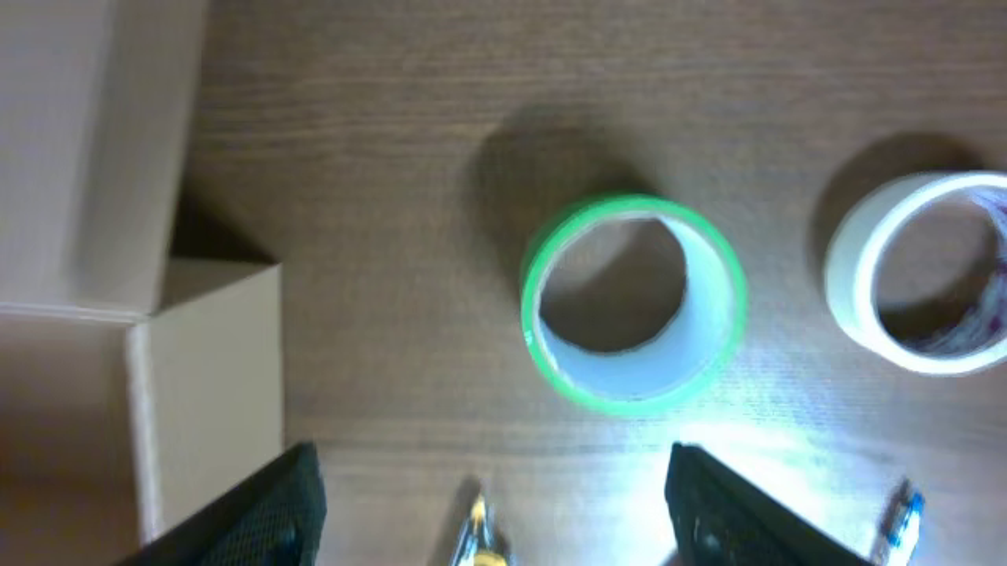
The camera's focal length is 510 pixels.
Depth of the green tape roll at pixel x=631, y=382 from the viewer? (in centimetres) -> Depth: 22.8 centimetres.
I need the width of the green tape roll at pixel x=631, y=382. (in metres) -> 0.089 metres wide.
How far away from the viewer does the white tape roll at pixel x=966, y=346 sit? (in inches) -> Its depth is about 9.4 inches.
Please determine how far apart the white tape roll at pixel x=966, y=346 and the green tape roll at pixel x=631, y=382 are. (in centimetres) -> I get 16.2 centimetres.
